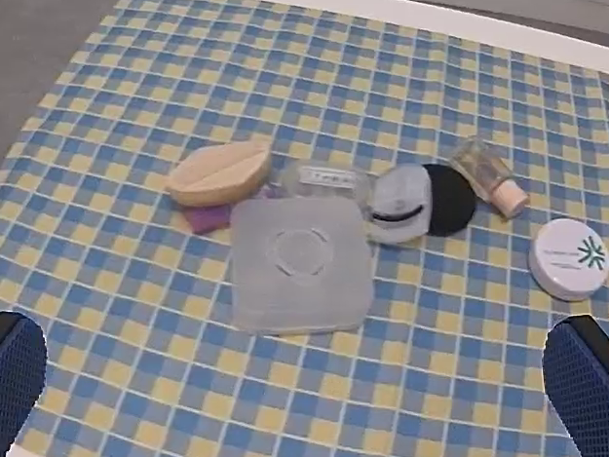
Operator: Nudging the white round compact at [570, 258] so it sits nearer the image's vertical centre line means moving it which way, left or right?
A: left B: right
Robot: A
Operator: From the camera's view, the black round puff at [450, 200] is on which side of the white round compact at [570, 258]: right or left?
A: right B: left
Robot: B
Operator: Would tapping the black round puff at [450, 200] from the left move it closer to the middle of the image?
A: no B: yes
Robot: A
Operator: From the camera's view, can you rule out the grey puff at [401, 208] being to the right of the tan sponge at [221, 171]?
A: no B: yes
Robot: A
Operator: Someone sees this photo directly on a screen. Which half, right or left, should they look at to find the grey puff at [401, 208]?
A: right B: left
Robot: A
